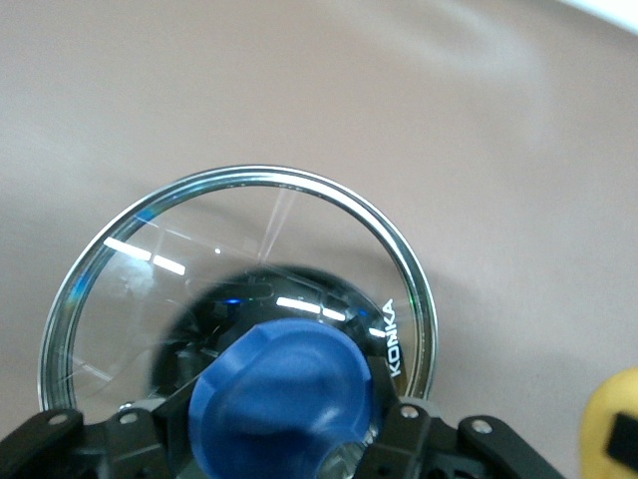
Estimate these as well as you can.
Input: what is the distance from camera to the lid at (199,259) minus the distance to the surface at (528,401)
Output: Approx. -6.4 centimetres.
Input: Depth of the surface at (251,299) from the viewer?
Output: Approx. 22.3 centimetres.
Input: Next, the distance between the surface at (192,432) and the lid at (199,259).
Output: Approx. 20.1 centimetres.
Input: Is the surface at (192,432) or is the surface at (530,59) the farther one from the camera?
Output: The surface at (530,59).
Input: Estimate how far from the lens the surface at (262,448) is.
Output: Approx. 12.2 centimetres.
